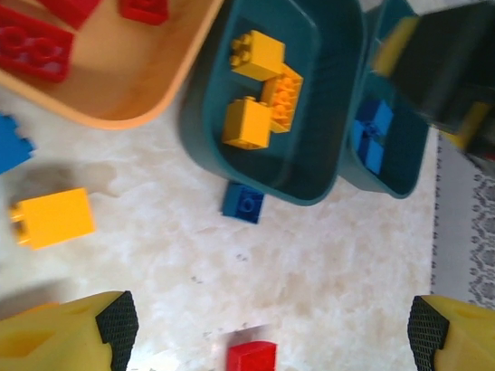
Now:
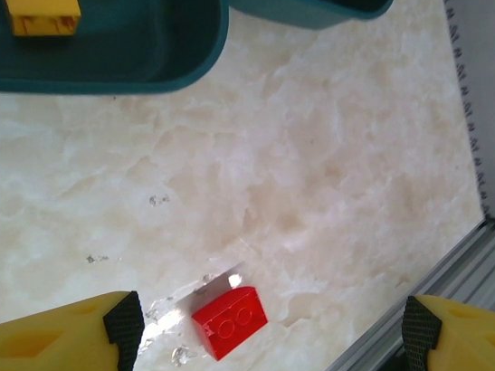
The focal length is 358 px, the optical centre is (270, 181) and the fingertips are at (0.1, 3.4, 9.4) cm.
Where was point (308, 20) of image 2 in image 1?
[360, 183]
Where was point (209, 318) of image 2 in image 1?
[243, 353]
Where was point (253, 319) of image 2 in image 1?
[266, 368]
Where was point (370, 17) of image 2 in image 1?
[397, 197]
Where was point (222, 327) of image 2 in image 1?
[247, 364]
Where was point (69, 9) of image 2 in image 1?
[261, 143]
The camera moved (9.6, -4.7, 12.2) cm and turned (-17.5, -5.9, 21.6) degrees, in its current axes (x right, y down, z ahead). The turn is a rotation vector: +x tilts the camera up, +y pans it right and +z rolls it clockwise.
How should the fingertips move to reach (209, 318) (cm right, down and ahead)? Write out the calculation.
Match in image 1: (243, 353)
Lens distortion: small
Corrected for the turn = (243, 353) rotated by (17.5, 5.9, -21.6) degrees = (320, 227)
Shift in x = 320 - 209 = 111 px
Pixels from centre = 320 - 270 = 50 px
Depth = (focal length × move right - pixels from centre × move ahead) / shift = (358 × 9.6 - 50 × 12.2) / 111 = (3436.8 - 610) / 111 = 2826.8 / 111 = 25.5 cm
Right of the camera = (x - centre x) × depth / focal length = (209 - 270) × 25.5 / 358 = -4.3 cm
Down from the camera = (y - centre y) × depth / focal length = (318 - 181) × 25.5 / 358 = 9.8 cm
Offset = (right, down, depth) - fingertips = (-4.3, 9.8, 25.5) - (0.1, 3.4, 9.4) = (-4.4, 6.4, 16.1) cm
If I closed now, would that point be between the fingertips? no
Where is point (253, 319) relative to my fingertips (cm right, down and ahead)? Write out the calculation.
Match in image 1: (266, 368)
Lens distortion: small
Corrected for the turn = (266, 368) rotated by (17.5, 5.9, -21.6) degrees = (345, 231)
Shift in x = 345 - 253 = 92 px
Pixels from centre = 345 - 270 = 75 px
Depth = (focal length × move right - pixels from centre × move ahead) / shift = (358 × 9.6 - 75 × 12.2) / 92 = (3436.8 - 915) / 92 = 2521.8 / 92 = 27.4 cm
Right of the camera ≈ -1.2 cm
Down from the camera ≈ 10.7 cm
Offset = (right, down, depth) - fingertips = (-1.2, 10.7, 27.4) - (0.1, 3.4, 9.4) = (-1.3, 7.3, 18.0) cm
If I closed now, would that point be between the fingertips? no
